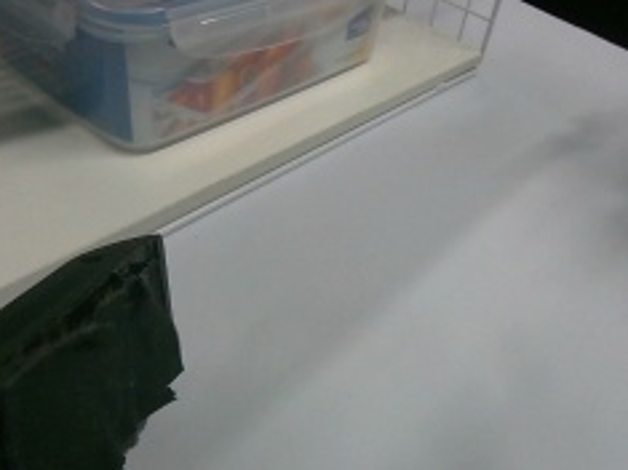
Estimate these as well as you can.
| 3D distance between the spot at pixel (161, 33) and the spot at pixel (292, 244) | 0.10 meters |
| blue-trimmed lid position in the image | (175, 22) |
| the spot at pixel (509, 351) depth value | 0.23 meters |
